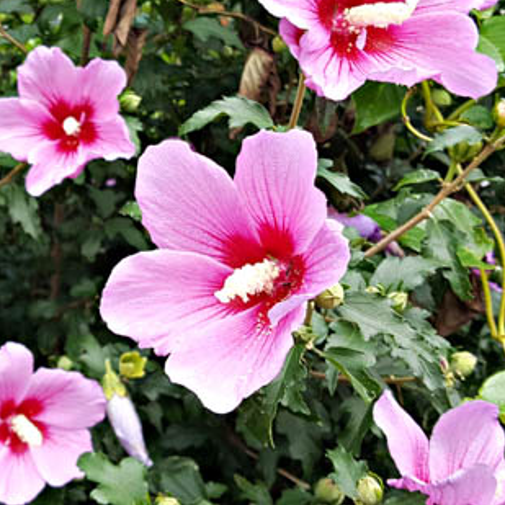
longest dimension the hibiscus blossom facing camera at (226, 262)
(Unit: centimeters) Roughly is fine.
around 9 cm
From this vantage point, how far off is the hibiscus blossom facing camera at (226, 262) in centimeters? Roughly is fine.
around 34 cm
